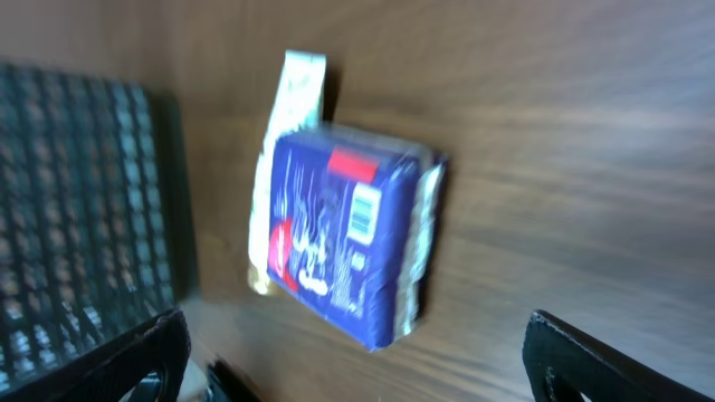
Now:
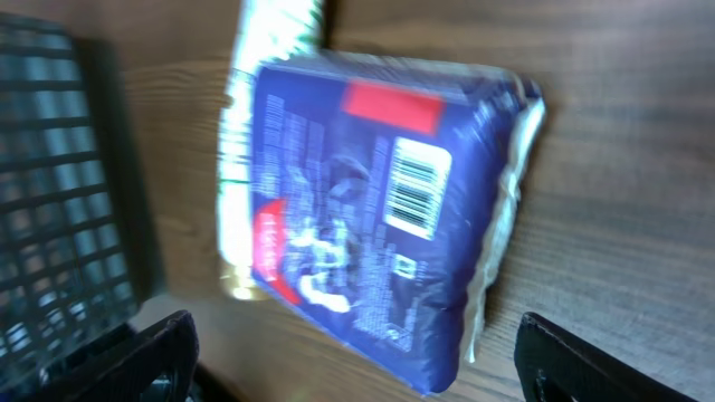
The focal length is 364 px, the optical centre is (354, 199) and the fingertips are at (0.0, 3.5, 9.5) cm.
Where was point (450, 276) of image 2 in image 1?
[382, 267]
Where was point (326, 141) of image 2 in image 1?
[317, 184]
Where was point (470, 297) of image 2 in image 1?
[401, 286]
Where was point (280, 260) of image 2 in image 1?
[287, 259]
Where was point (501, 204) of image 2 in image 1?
[417, 226]
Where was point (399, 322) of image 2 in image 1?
[355, 298]
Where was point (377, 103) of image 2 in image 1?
[344, 163]
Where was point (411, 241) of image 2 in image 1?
[361, 246]
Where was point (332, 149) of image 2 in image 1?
[320, 188]
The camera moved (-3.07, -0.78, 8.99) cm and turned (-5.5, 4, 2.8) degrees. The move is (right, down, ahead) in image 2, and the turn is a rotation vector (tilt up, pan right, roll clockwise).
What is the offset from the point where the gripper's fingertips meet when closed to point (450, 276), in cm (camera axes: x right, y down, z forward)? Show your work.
Same point in image 1: (382, 267)
Lens distortion: small
Corrected for the turn = (382, 267) rotated by (5.5, -4, -2.8) degrees = (359, 230)
Disparity in x = 359 - 450 = -91 px
Pixels from centre = 359 - 354 = 5 px
Depth = (focal length * move right - pixels from centre * move ahead) / disparity = (364 * (-3.07) - 5 * 8.99) / (-91) = (-1117.48 - 44.95) / (-91) = -1162.43 / (-91) = 12.8 cm
Right of the camera = (x - centre x) * depth / focal length = (450 - 354) * 12.8 / 364 = 3.4 cm
Down from the camera = (y - centre y) * depth / focal length = (276 - 199) * 12.8 / 364 = 2.7 cm
Offset = (right, down, depth) - fingertips = (3.4, 2.7, 12.8) - (0.0, 3.5, 9.5) = (3.4, -0.8, 3.3) cm
Between the fingers? no
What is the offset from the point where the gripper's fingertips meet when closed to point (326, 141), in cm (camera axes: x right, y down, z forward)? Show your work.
Same point in image 1: (317, 184)
Lens distortion: small
Corrected for the turn = (317, 184) rotated by (5.5, -4, -2.8) degrees = (289, 151)
Disparity in x = 289 - 326 = -37 px
Pixels from centre = 289 - 354 = -65 px
Depth = (focal length * move right - pixels from centre * move ahead) / disparity = (364 * (-3.07) - (-65) * 8.99) / (-37) = (-1117.48 - (-584.35)) / (-37) = -533.13 / (-37) = 14.4 cm
Right of the camera = (x - centre x) * depth / focal length = (326 - 354) * 14.4 / 364 = -1.1 cm
Down from the camera = (y - centre y) * depth / focal length = (141 - 199) * 14.4 / 364 = -2.3 cm
Offset = (right, down, depth) - fingertips = (-1.1, -2.3, 14.4) - (0.0, 3.5, 9.5) = (-1.1, -5.8, 4.9) cm
Between the fingers? no
